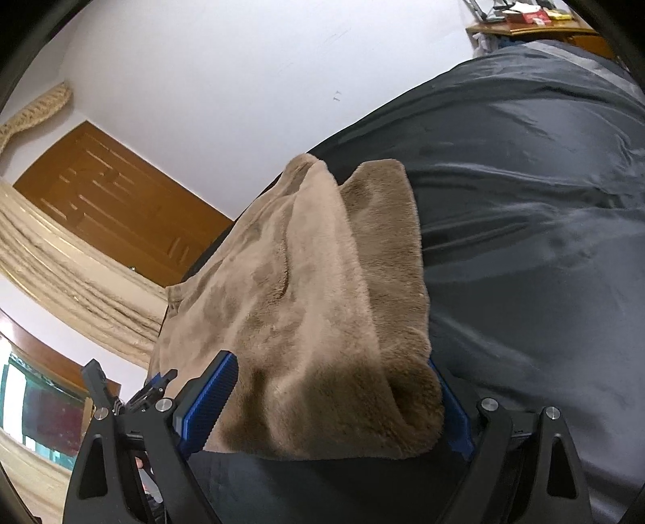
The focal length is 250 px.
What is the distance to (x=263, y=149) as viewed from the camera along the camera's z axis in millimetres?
1507

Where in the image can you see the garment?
[315, 283]

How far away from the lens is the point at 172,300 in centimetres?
39.0

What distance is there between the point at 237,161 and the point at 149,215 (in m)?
0.754

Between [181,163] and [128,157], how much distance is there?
49.3cm

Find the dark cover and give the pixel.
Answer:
(523,242)

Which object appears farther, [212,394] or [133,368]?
[133,368]

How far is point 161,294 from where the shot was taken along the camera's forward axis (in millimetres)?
1180

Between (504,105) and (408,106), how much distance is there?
0.376 ft

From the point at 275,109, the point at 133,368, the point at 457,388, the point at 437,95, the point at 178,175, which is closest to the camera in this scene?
the point at 457,388

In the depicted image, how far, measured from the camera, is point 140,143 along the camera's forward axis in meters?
1.306

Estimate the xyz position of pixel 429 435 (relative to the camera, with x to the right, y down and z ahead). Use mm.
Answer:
(39, 58, 75)

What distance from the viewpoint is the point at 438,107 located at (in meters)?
0.175

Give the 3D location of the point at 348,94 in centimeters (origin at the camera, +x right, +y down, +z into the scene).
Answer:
(13.6, -111.4, 118.0)

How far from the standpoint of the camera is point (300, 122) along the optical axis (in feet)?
4.414

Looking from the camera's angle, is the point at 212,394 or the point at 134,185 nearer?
the point at 212,394

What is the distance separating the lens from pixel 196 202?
1794mm

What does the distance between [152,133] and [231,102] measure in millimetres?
688

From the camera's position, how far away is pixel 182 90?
41.57 inches
